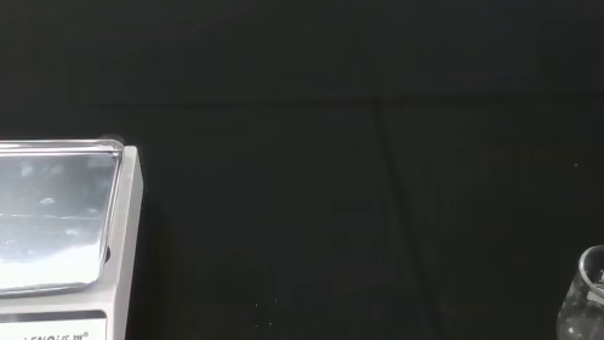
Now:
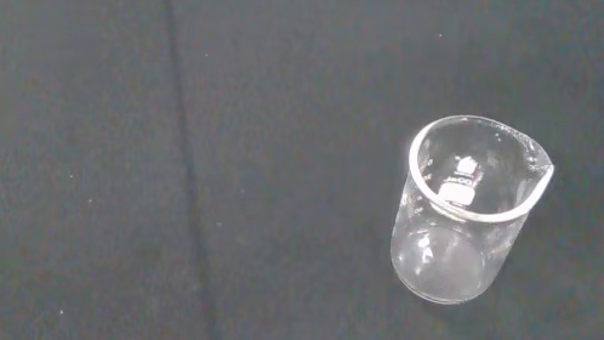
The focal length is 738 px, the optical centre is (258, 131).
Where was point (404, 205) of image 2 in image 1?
[570, 296]
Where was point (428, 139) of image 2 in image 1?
[588, 256]
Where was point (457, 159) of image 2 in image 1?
[602, 272]
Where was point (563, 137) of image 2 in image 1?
out of view
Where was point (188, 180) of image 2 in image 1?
[422, 274]
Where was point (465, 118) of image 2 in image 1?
out of view
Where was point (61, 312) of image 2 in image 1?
out of view
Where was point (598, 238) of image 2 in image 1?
out of view
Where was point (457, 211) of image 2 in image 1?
out of view
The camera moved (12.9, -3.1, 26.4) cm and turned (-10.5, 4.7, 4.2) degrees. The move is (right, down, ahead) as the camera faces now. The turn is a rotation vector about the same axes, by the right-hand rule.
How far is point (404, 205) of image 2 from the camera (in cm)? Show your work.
Match in image 1: (570, 296)
Lens distortion: small
With the camera's turn undone = (570, 296) rotated by (10.5, -4.7, -4.2) degrees = (501, 136)
Shift in x = 501 − 404 = 97 px
Pixels from centre = 501 − 258 = 243 px
Depth = (focal length × move right − pixels from centre × move ahead) ÷ shift = (738 × 12.9 − 243 × 26.4) ÷ 97 = (9520.2 − 6415.2) ÷ 97 = 3105 ÷ 97 = 32.0 cm
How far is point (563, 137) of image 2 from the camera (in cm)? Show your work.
Match in image 1: out of view, so can't triangulate
Estimated depth ≈ 41.2 cm
